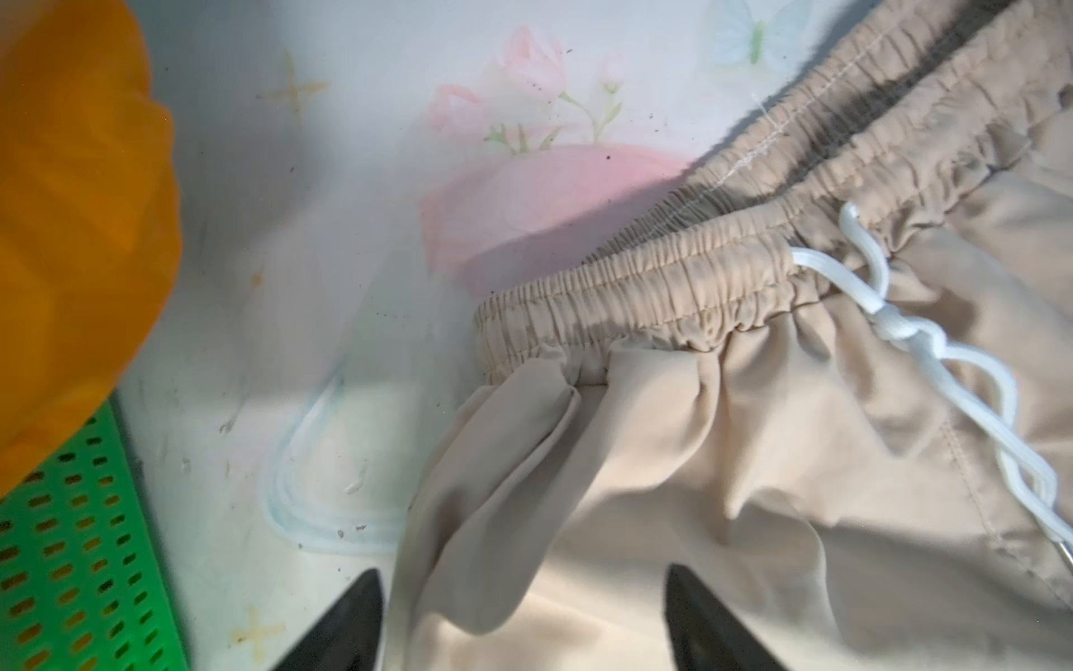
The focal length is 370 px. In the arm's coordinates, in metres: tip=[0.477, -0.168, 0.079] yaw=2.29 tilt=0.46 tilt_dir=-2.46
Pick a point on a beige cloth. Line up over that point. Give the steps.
Beige cloth: pixel (702, 423)
Going straight down, the gripper lands at: (516, 491)
Offset right in the image ≈ 0.070 m
Offset up in the image ≈ 0.029 m
Image right, in the arm's axes = (cos(yaw), sin(yaw)) = (cos(2.29), sin(2.29)) = (-0.659, 0.752)
Image up, in the arm's axes = (-sin(yaw), cos(yaw)) = (-0.752, -0.659)
Move = offset right · image right + offset up · image up = 0.070 · (-0.659, 0.752) + 0.029 · (-0.752, -0.659) = (-0.068, 0.034) m
New position = tip + move = (0.477, -0.168) + (-0.068, 0.034) = (0.409, -0.134) m
Distance to move = √((-0.068)² + 0.034²) = 0.076 m
Lined up before the move (within 0.02 m)? 0.076 ≥ 0.02, so no
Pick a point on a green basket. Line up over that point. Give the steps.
Green basket: pixel (84, 595)
Going straight down, the gripper lands at: (516, 491)
Offset right in the image ≈ -0.154 m
Offset up in the image ≈ -0.025 m
Image right, in the arm's axes = (cos(yaw), sin(yaw)) = (cos(2.29), sin(2.29)) = (-0.659, 0.752)
Image up, in the arm's axes = (-sin(yaw), cos(yaw)) = (-0.752, -0.659)
Move = offset right · image right + offset up · image up = -0.154 · (-0.659, 0.752) + (-0.025) · (-0.752, -0.659) = (0.120, -0.099) m
New position = tip + move = (0.477, -0.168) + (0.120, -0.099) = (0.597, -0.267) m
Distance to move = √(0.120² + (-0.099)²) = 0.156 m
Lined up before the move (within 0.02 m)? 0.156 ≥ 0.02, so no
